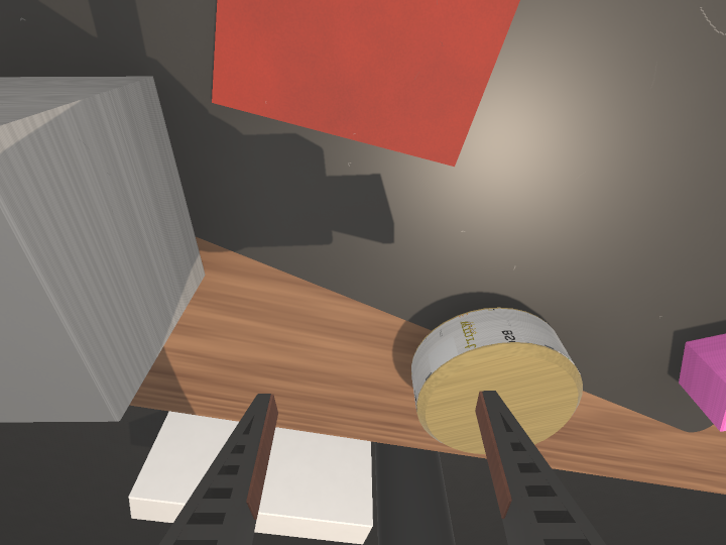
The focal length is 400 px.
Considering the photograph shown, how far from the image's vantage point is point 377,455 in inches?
21.67

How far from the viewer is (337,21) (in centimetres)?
14.0

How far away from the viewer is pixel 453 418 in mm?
210

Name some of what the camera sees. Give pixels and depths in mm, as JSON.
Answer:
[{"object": "can", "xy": [497, 363], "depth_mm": 188}]

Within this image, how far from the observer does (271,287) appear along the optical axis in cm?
20.7

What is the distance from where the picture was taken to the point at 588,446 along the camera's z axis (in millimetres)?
284

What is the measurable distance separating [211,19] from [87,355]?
11.9 cm

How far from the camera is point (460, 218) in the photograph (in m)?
0.185

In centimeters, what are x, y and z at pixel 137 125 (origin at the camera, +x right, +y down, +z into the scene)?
(-7.9, -5.1, 14.1)

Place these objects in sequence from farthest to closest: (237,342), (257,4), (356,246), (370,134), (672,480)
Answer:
1. (672,480)
2. (237,342)
3. (356,246)
4. (370,134)
5. (257,4)

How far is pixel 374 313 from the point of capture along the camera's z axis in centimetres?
21.7

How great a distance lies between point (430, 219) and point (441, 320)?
62 millimetres

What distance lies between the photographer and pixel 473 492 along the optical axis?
2068mm

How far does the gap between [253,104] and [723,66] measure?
0.179m

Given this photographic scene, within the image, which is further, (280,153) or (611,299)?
(611,299)

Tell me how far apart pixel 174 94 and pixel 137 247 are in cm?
6.3

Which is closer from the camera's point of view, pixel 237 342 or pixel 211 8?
pixel 211 8

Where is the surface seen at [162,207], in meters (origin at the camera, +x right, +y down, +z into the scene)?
(-0.079, -0.026, 0.158)
